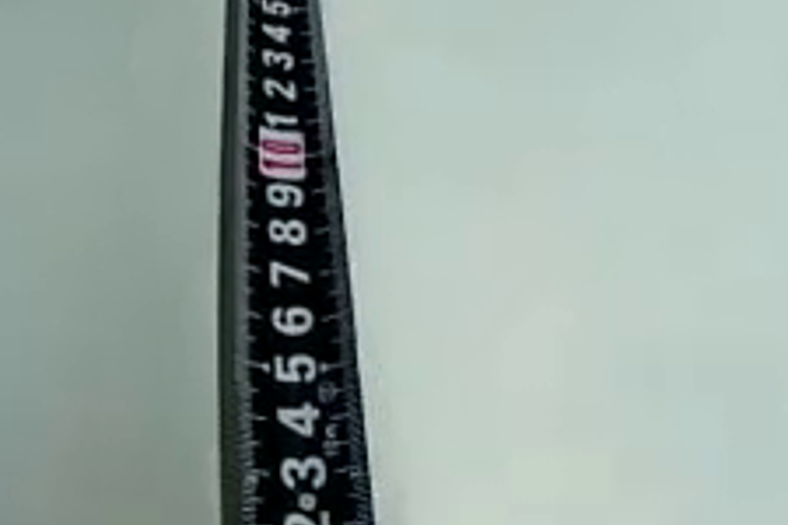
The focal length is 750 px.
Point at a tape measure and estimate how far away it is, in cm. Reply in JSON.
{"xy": [299, 488], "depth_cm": 12.6}
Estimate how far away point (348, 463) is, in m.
0.129
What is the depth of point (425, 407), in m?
0.149
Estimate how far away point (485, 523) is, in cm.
13.7
